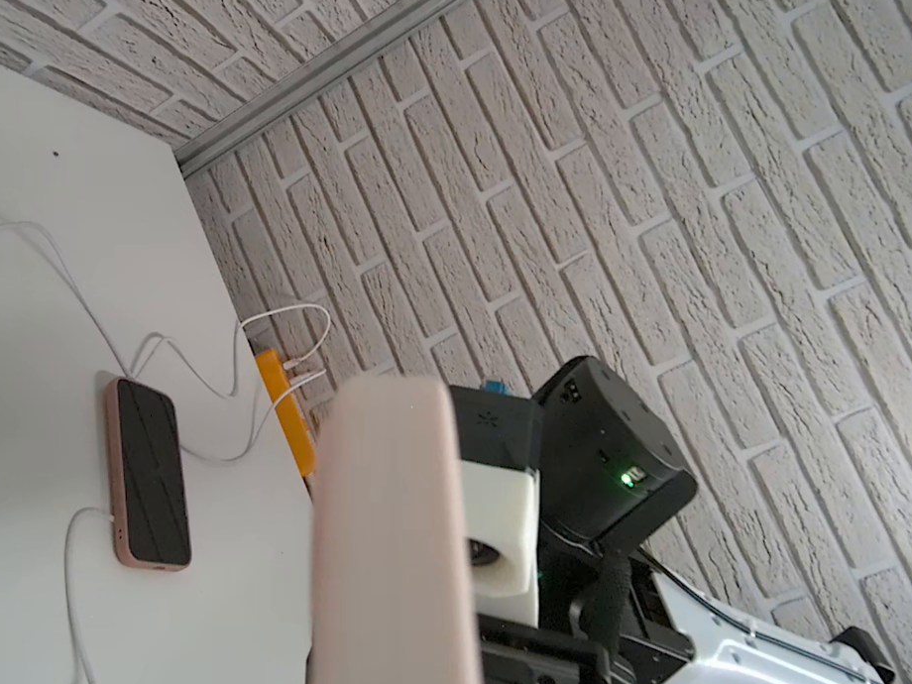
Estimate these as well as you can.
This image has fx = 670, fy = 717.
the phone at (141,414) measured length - 14.4cm
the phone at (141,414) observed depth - 55.6cm
